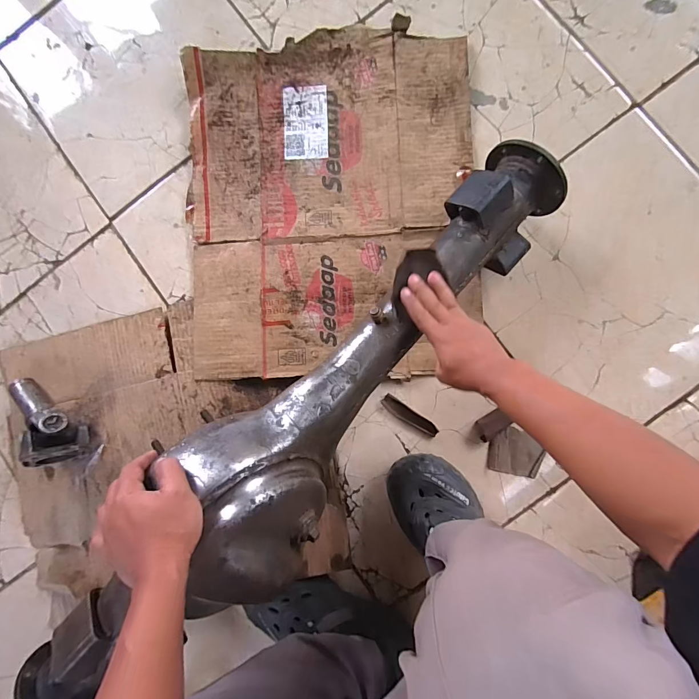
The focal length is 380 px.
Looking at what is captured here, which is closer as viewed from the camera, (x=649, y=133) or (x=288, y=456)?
(x=288, y=456)

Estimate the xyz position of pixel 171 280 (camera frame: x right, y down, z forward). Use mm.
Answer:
(-311, -120, 669)

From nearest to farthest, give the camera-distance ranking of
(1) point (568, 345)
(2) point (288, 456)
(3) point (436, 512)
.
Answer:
(2) point (288, 456), (3) point (436, 512), (1) point (568, 345)

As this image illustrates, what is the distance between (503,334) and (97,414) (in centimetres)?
69.8

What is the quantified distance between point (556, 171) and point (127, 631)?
0.67 metres

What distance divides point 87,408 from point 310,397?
17.98 inches

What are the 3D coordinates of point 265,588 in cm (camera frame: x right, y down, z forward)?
(-9.0, 25.7, 41.2)

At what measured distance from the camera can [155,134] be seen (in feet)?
2.24

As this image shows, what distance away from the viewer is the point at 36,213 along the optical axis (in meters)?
0.71

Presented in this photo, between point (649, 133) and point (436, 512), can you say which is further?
point (649, 133)

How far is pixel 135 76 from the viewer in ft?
2.27

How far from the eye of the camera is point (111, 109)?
69.9 centimetres

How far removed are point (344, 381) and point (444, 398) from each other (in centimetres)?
21.3

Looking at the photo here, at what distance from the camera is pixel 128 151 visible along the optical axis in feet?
2.24

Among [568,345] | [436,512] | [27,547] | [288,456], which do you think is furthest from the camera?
[27,547]

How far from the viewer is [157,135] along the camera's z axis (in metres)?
0.68

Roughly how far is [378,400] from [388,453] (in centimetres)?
8.7

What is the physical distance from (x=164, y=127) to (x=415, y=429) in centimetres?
68.6

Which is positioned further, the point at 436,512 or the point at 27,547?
the point at 27,547

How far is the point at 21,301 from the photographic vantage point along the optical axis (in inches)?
27.94

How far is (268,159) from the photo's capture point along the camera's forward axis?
2.172 feet

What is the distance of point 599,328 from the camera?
0.60 meters

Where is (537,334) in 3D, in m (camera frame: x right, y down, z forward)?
(0.298, -0.023, 0.610)
